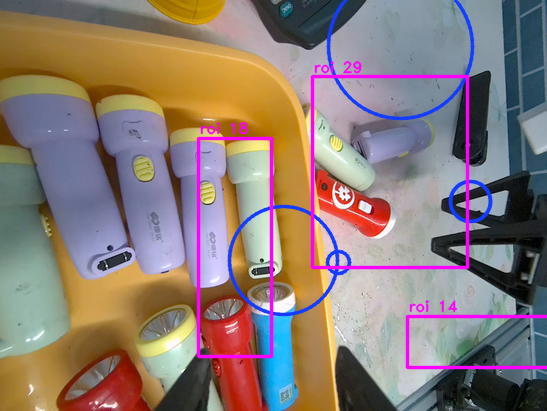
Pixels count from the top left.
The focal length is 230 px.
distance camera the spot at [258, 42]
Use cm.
26.0

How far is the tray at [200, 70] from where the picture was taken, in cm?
17.6

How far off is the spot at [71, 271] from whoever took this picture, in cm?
17.5

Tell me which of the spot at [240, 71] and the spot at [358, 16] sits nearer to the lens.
spot at [240, 71]

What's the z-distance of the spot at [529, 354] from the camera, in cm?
56.9

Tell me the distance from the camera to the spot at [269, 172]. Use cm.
21.3

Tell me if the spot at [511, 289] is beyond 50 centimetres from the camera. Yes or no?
no

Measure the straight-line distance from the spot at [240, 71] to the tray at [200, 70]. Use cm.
3.0

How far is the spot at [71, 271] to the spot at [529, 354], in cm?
95.9

